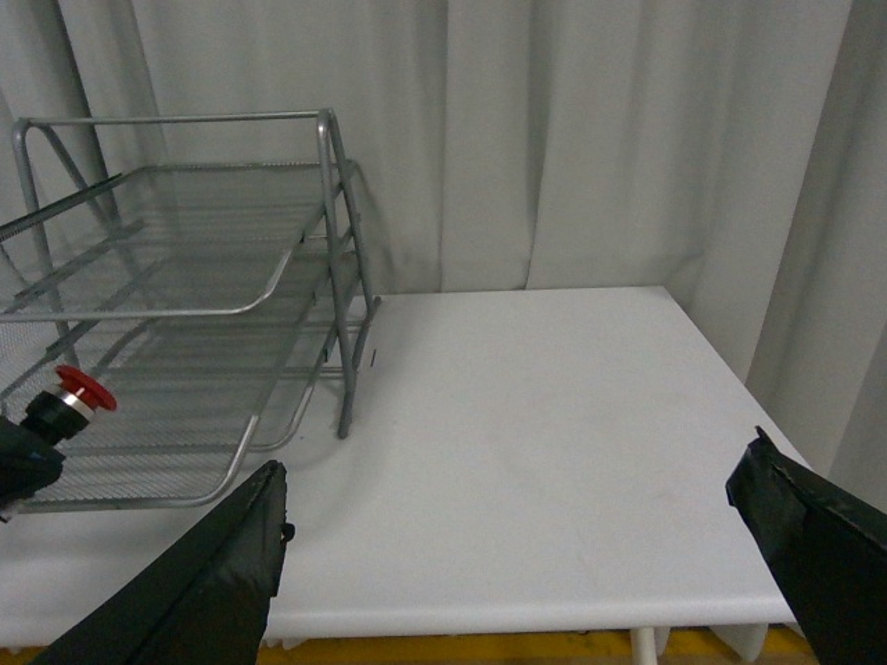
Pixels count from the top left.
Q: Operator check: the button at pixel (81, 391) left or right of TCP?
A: Left.
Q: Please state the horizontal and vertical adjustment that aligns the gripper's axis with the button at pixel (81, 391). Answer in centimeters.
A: 20.6cm to the left, then 10.3cm down.
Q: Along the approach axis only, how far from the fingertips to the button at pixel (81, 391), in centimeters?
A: 16.6cm.
